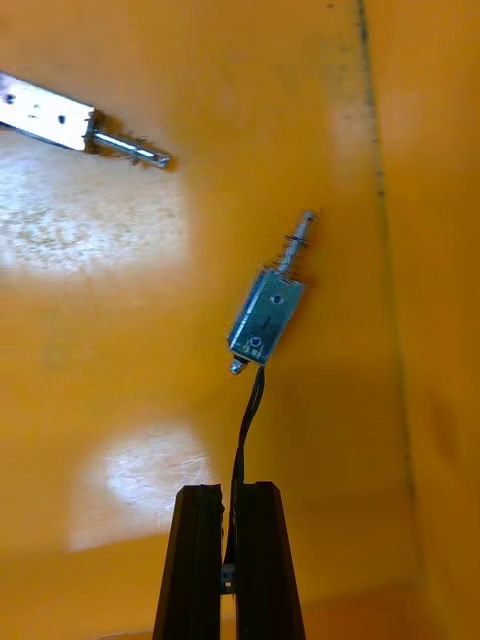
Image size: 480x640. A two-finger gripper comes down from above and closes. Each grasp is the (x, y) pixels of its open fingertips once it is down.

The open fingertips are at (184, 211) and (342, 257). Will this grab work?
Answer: No

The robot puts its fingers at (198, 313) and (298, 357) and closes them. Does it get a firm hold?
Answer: Yes

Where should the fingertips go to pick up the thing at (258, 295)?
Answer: [[219, 274], [316, 319]]

